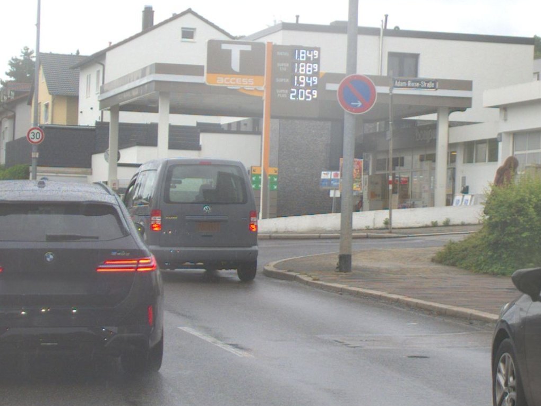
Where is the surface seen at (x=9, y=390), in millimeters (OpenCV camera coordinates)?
(-1838, 1314, 12769)

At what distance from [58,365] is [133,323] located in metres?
0.61

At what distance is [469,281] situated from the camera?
83.1ft

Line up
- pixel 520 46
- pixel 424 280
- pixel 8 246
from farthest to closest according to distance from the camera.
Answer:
pixel 520 46, pixel 424 280, pixel 8 246

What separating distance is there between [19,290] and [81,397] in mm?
872

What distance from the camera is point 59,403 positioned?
12395 millimetres

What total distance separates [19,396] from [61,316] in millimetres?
639

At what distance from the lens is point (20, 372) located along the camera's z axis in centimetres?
1359

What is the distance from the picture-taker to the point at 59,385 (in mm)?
12852

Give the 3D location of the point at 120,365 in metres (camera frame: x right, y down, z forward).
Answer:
(-1.09, 1.17, 13.18)

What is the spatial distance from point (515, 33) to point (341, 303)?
55661 mm

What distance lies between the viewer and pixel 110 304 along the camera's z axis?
1295 cm

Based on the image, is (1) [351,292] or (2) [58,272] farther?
(1) [351,292]

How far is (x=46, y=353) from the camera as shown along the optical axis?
1284 centimetres

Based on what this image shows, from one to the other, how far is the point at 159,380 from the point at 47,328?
3.00ft

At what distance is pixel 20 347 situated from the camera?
12.8 meters

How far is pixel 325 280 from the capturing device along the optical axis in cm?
2650

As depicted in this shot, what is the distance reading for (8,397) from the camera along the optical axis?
1261 centimetres

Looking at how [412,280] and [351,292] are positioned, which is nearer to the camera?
[351,292]

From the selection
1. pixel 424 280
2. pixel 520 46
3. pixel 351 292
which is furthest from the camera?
pixel 520 46

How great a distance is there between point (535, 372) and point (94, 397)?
356 cm

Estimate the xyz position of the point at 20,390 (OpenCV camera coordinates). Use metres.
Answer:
(-1.76, 1.31, 12.75)

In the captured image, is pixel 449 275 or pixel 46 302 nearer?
pixel 46 302
